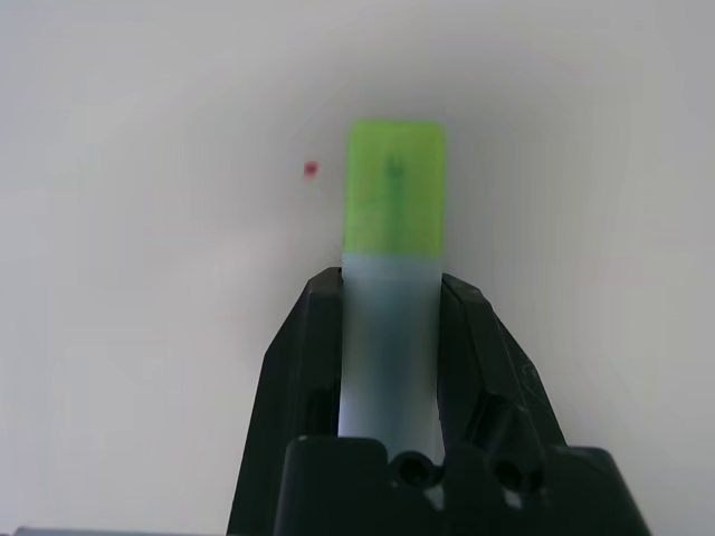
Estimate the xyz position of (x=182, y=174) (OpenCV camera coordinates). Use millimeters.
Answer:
(-64, -35, 161)

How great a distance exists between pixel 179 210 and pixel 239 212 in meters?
0.024

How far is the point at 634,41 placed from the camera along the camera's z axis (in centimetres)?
12.6

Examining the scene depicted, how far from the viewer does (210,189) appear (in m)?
0.159

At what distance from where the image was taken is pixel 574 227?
0.130 meters

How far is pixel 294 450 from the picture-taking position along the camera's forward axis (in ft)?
0.202

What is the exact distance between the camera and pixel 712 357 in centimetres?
12.2

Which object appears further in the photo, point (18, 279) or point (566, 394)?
point (18, 279)

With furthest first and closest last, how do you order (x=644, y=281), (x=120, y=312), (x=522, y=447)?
(x=120, y=312), (x=644, y=281), (x=522, y=447)

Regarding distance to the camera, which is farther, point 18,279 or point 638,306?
point 18,279

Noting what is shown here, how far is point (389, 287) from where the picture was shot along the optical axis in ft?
0.353

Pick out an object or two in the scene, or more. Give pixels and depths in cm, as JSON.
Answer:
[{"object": "white stick", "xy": [391, 336], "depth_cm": 10.7}]

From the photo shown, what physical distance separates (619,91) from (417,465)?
0.122 m

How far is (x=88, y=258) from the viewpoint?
168 millimetres

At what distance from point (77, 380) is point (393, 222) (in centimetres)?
14.6

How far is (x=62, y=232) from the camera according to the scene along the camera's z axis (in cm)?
17.1

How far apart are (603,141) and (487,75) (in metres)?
0.039

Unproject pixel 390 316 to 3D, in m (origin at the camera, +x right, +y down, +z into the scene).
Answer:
(0.008, 0.011, 0.107)
